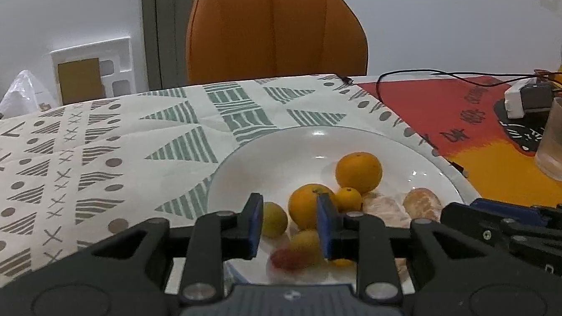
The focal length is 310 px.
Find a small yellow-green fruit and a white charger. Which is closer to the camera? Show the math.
Small yellow-green fruit: pixel (273, 219), depth: about 22.3 cm
White charger: pixel (525, 98), depth: about 45.2 cm
Comparison: 22.3 < 45.2
Closer: small yellow-green fruit
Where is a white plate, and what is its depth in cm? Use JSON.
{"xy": [251, 156], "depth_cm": 27.3}
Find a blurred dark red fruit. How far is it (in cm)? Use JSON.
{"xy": [286, 258], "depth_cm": 20.5}
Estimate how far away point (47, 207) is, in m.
0.218
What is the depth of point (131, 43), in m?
1.428
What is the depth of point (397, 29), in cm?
108.1
